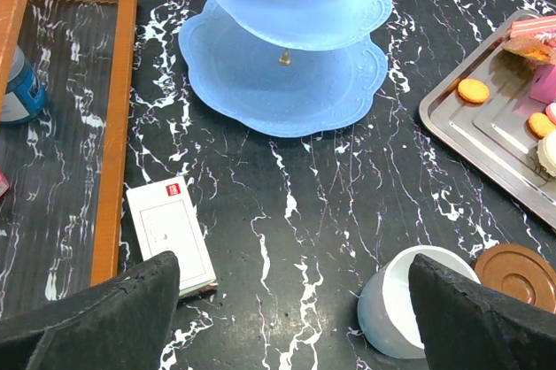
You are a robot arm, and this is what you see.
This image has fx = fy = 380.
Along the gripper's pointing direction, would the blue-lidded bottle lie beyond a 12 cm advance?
yes

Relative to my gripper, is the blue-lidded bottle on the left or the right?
left

